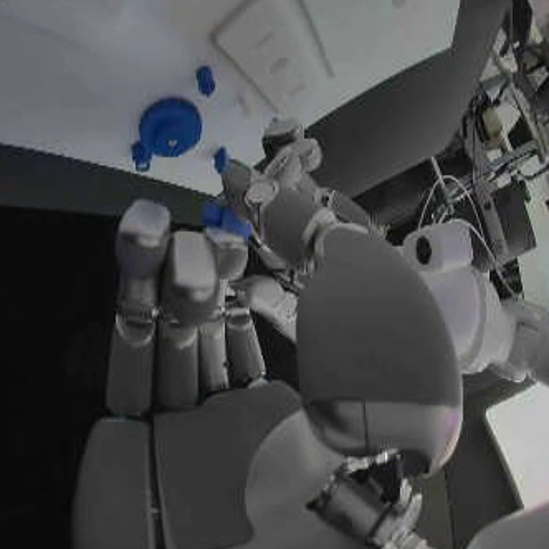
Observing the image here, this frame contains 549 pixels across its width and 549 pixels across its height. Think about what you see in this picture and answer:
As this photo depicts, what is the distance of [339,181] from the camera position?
0.491 metres

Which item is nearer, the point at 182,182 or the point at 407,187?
the point at 182,182

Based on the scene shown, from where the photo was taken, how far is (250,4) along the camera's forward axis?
0.105m

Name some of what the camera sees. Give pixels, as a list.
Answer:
- board (58, 43)

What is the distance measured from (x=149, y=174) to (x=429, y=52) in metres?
0.363

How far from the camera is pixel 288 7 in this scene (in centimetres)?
11.3

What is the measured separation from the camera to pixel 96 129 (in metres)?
0.143

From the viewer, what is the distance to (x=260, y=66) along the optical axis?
15.4 centimetres

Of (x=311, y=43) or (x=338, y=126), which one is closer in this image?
(x=311, y=43)

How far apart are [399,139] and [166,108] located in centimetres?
42.4

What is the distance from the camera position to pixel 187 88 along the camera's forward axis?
0.155 m

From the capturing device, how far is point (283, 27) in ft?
0.415

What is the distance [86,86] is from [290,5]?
0.160 meters

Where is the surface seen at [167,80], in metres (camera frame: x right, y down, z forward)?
(-0.086, -0.125, 0.139)

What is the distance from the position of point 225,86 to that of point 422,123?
1.240 ft

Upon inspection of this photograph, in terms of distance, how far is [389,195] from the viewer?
4.165ft

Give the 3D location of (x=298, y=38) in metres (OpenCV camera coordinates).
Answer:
(0.021, -0.152, 0.140)

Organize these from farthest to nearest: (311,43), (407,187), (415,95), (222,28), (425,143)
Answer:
(407,187), (425,143), (415,95), (311,43), (222,28)
